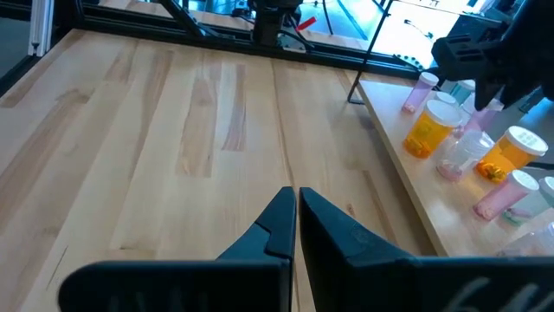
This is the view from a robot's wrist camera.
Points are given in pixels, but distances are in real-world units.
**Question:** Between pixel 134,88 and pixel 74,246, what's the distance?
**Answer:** Approximately 25.5 centimeters.

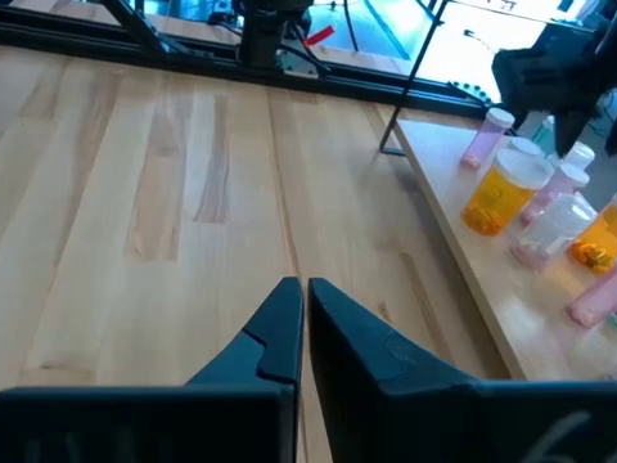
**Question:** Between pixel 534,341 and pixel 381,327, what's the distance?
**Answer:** Approximately 28.6 centimeters.

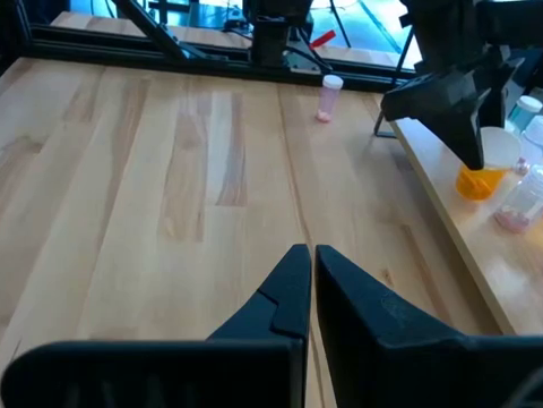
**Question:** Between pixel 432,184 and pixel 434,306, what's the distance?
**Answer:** Approximately 12.9 centimeters.

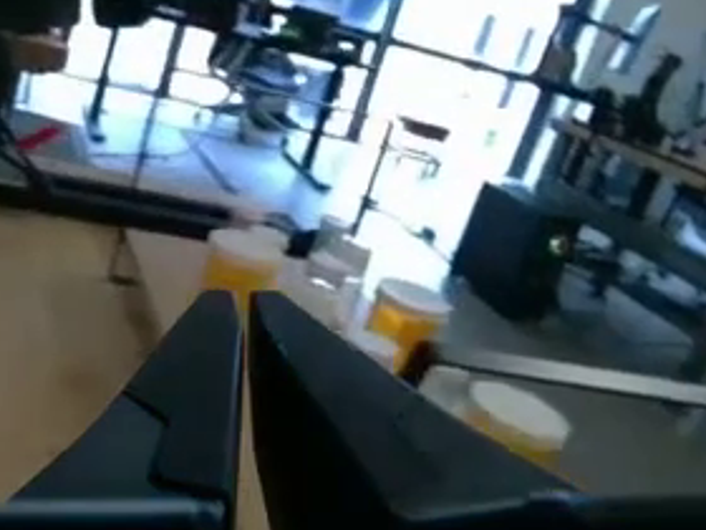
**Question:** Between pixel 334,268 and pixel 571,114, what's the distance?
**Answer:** Approximately 401.5 centimeters.

